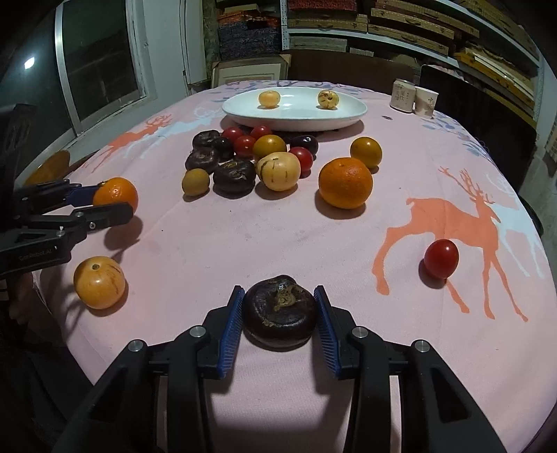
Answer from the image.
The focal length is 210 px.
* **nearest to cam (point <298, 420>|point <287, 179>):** point <298, 420>
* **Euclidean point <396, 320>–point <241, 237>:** 0.126 m
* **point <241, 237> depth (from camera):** 0.164 m
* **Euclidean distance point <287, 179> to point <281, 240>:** 0.057 m
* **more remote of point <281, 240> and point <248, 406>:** point <281, 240>
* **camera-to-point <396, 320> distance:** 0.114 m
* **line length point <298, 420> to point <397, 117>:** 0.550 m
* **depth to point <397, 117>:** 0.387 m
